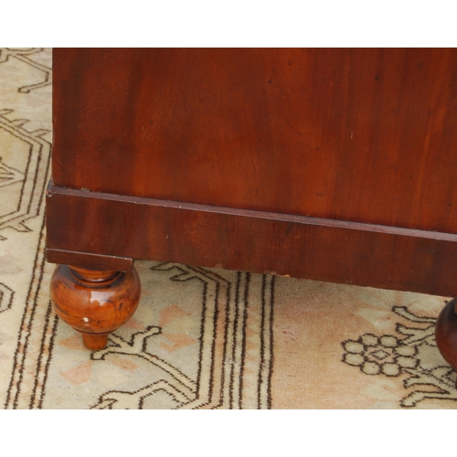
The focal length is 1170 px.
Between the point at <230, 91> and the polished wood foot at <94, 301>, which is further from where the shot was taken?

The polished wood foot at <94, 301>.

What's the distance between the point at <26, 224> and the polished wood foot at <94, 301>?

Around 36.9 cm.

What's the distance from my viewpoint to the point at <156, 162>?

Around 131.7 cm.

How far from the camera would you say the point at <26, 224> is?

Around 178.4 cm.

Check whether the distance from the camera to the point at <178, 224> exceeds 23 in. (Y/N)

Y.

